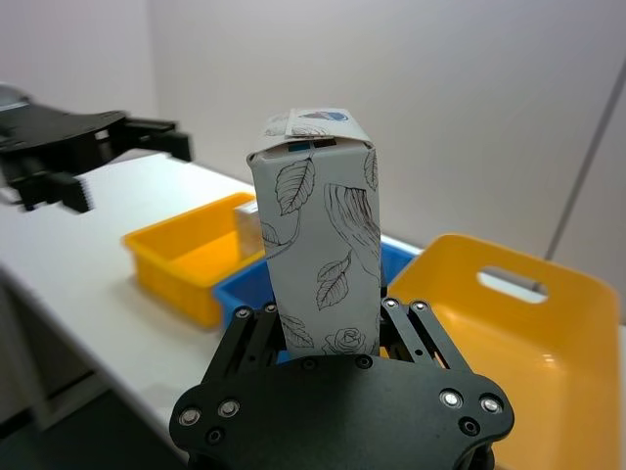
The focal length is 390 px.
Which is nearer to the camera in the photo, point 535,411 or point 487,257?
point 535,411

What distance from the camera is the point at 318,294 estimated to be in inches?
4.80

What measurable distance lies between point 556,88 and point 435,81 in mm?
151

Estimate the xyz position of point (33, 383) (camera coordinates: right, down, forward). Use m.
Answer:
(-0.784, 0.417, 1.060)

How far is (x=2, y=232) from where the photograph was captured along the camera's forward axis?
25.73 inches

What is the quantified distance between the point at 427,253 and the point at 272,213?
0.362 metres

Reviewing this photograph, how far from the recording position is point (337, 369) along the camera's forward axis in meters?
0.116

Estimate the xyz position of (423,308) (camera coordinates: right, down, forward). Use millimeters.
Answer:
(43, 30, 152)

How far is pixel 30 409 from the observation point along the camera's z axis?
1.112 metres

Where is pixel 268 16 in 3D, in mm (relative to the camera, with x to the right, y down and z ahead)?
(-82, -385, 675)

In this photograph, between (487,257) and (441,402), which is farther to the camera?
(487,257)

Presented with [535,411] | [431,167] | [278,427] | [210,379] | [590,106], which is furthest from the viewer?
[431,167]

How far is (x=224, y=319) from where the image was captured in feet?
1.565

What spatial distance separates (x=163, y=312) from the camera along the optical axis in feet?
1.700

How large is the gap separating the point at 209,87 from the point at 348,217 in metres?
0.825

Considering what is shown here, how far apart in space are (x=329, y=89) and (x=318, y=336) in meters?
0.593

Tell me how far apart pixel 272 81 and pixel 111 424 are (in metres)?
1.082

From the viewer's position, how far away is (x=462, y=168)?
569 mm

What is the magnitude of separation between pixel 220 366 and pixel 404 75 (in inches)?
21.23

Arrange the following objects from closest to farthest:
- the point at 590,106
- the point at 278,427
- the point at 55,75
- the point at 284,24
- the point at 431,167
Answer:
the point at 278,427 → the point at 590,106 → the point at 431,167 → the point at 284,24 → the point at 55,75

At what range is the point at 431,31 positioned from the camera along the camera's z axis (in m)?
0.518

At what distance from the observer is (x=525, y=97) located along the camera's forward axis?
1.576 ft

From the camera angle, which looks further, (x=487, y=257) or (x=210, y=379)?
(x=487, y=257)
